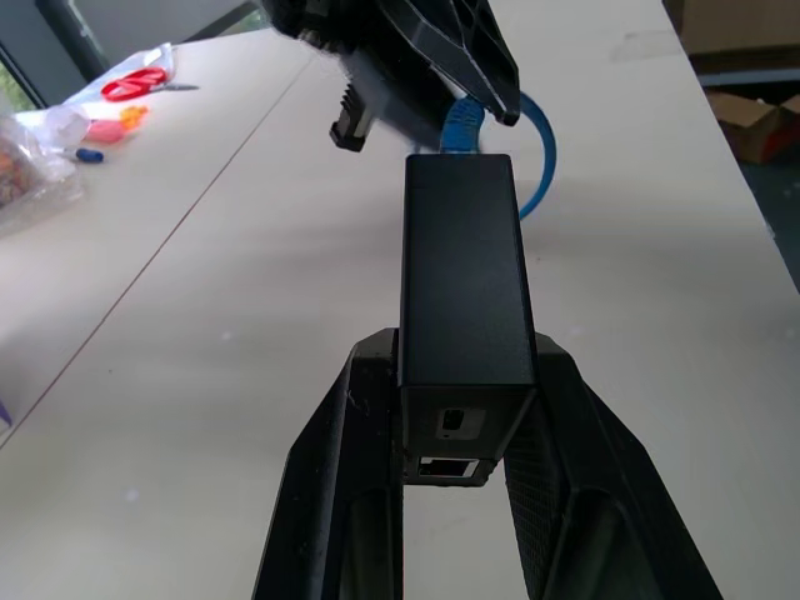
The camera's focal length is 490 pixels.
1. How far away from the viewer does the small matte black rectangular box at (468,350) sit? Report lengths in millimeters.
about 67 mm
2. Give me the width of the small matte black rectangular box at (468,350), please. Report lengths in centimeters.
about 1.8 cm
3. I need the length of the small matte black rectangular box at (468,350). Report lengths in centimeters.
about 6.1 cm
